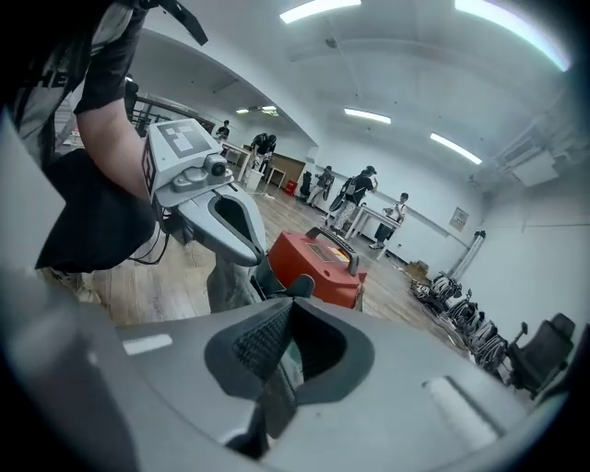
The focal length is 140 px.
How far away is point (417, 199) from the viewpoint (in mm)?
3207

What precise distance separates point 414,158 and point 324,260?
197.63 inches

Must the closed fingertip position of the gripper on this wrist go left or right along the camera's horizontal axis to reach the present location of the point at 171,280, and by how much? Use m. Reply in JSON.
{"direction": "left", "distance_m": 0.489}

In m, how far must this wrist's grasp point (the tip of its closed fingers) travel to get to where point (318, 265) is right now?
0.132

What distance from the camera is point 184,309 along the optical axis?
383mm

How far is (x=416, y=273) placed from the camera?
2.823 meters

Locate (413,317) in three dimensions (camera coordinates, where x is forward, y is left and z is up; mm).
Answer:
(1089, -1281, -923)

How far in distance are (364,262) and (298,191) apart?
152.32 inches

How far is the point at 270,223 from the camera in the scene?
1.646m

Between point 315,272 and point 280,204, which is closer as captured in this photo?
point 315,272

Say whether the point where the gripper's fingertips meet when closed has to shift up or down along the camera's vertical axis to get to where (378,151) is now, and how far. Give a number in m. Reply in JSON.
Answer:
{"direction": "up", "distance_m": 2.617}

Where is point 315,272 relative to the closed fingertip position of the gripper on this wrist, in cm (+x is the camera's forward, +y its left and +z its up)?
(10.8, -4.0, -1.1)

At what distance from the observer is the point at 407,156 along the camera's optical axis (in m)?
3.187

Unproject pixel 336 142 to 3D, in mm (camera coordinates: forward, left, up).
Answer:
(4418, -1527, 3240)

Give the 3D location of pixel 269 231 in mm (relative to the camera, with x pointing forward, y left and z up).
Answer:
(1426, 258, 3)

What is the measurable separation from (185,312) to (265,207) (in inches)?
74.43

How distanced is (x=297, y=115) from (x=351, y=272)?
185.46 inches

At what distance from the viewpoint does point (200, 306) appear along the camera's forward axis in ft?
1.401

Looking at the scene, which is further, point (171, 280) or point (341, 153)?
point (341, 153)

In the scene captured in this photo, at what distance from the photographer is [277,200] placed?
3.110 m

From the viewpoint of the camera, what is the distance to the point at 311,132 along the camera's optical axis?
4.112m

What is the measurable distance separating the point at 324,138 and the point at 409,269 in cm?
516.8

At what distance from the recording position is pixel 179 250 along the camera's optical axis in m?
0.586

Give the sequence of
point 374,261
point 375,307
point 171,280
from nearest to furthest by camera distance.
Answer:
point 171,280, point 375,307, point 374,261

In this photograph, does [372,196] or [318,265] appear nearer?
[318,265]

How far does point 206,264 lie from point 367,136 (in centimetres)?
542.1

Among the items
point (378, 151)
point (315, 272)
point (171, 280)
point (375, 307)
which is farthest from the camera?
point (378, 151)
